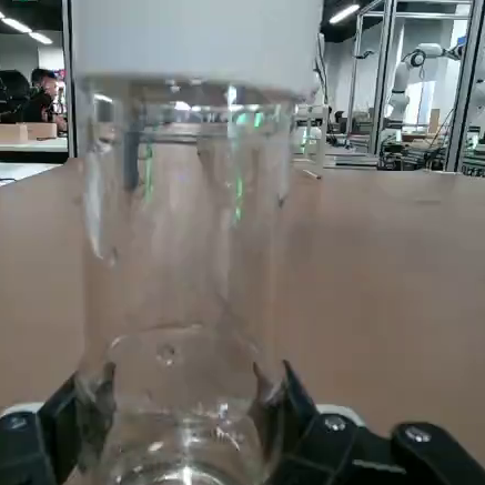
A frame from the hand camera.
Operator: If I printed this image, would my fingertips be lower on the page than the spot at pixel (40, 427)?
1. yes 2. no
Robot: 2. no
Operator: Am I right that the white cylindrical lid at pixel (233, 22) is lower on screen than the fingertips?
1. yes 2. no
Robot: 2. no
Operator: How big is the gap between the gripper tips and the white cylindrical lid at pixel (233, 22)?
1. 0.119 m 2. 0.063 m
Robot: 1. 0.119 m
